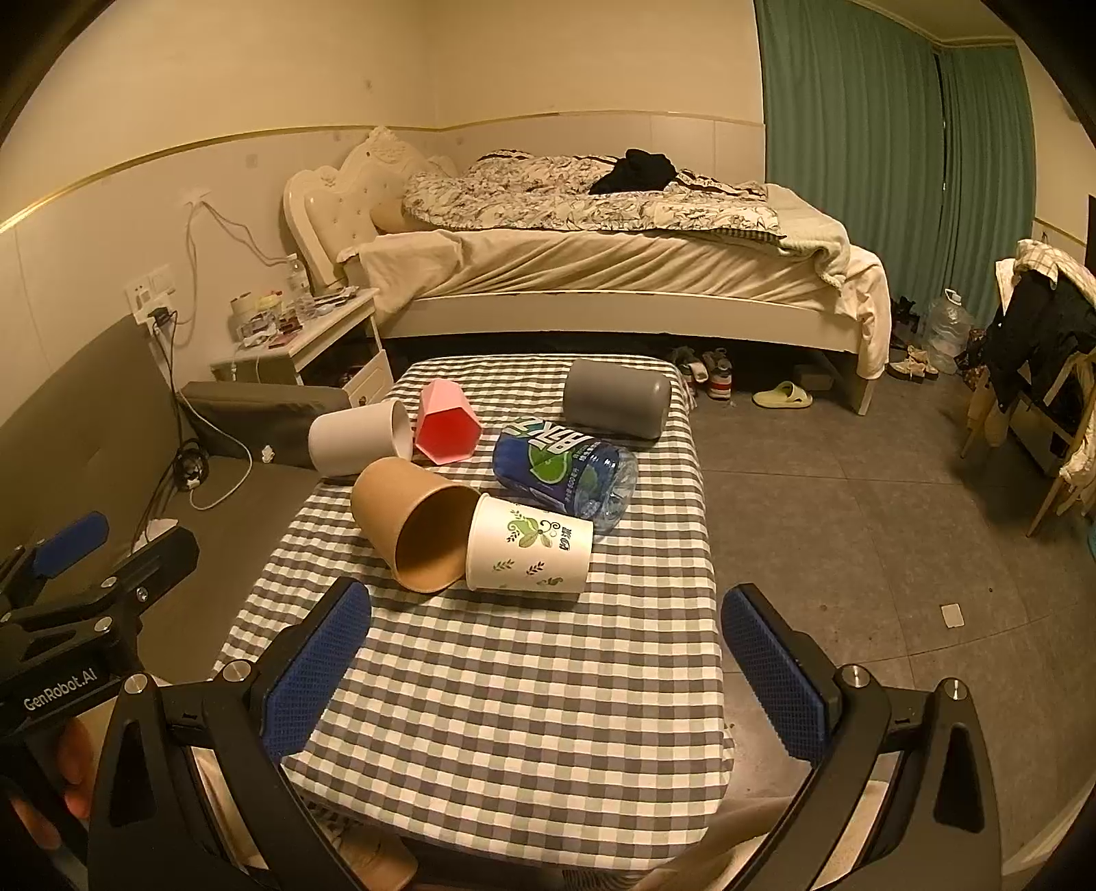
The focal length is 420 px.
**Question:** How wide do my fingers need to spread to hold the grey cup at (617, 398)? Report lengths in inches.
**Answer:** 2.7

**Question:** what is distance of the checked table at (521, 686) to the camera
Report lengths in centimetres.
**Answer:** 24.8

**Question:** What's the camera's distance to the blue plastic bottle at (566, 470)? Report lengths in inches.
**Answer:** 12.6

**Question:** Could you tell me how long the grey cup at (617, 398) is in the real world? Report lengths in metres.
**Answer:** 0.106

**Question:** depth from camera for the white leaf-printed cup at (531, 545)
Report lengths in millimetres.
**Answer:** 272

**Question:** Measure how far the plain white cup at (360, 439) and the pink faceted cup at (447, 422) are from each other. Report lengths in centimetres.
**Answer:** 8.9

